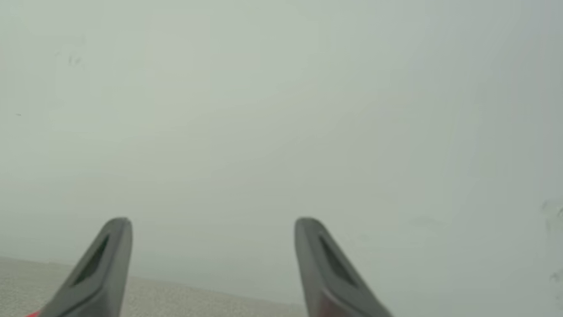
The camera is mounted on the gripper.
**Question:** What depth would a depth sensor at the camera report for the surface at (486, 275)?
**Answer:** The surface at (486, 275) has a depth from the camera of 64.4 cm.

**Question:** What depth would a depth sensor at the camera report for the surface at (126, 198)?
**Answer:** The distance between the camera and the surface at (126, 198) comes out to 64.6 cm.

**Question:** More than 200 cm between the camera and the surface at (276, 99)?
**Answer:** no

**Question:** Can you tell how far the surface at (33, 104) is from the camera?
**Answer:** The distance from the camera to the surface at (33, 104) is 62.6 cm.

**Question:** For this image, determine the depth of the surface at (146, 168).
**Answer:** The z-distance from the camera to the surface at (146, 168) is 63.5 cm.

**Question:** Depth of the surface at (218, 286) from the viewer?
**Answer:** The range from the camera to the surface at (218, 286) is 66.5 cm.

